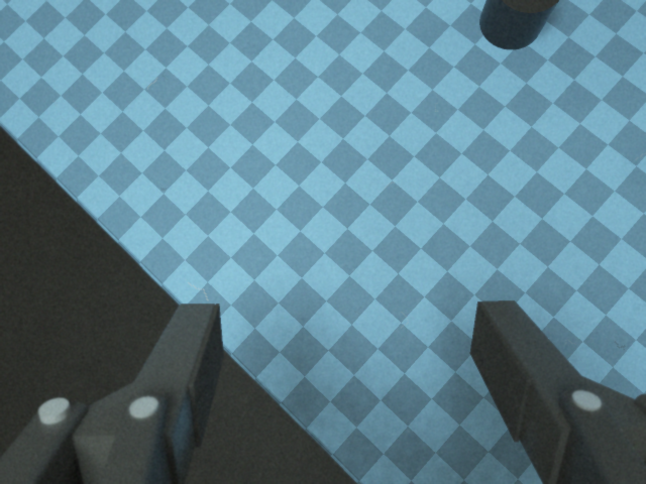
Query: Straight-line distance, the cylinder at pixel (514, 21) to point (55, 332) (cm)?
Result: 89.8
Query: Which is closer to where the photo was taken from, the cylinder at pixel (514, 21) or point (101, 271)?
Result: cylinder at pixel (514, 21)
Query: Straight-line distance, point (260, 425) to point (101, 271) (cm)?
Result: 38.7
